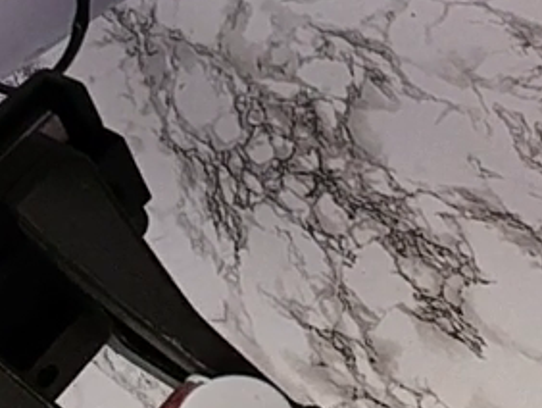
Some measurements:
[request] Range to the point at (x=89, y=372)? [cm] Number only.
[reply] 50.5
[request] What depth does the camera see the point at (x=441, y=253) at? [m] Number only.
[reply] 0.495
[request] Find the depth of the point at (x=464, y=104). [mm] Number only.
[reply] 558
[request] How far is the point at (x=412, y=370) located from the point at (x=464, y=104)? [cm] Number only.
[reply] 23.6
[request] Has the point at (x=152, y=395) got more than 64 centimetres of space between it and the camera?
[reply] No
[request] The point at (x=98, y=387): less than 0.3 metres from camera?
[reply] No
